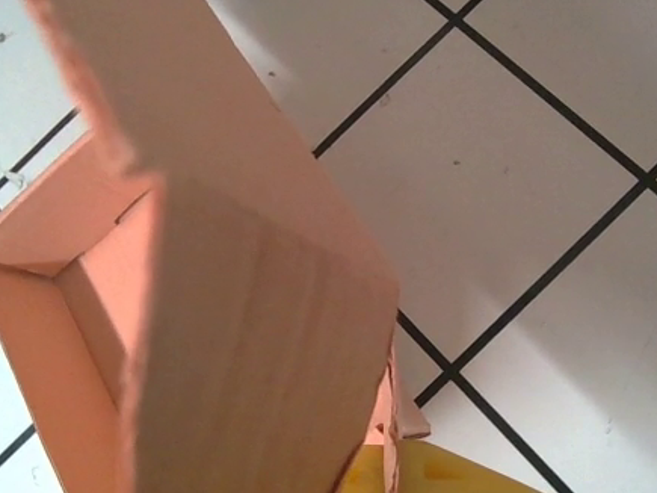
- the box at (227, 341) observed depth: 4.7 cm.
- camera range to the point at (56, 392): 22.6 cm.
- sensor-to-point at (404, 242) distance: 22.8 cm.
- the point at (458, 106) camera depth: 23.4 cm.
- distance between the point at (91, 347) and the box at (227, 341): 22.4 cm.
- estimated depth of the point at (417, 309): 22.1 cm.
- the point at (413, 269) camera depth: 22.5 cm.
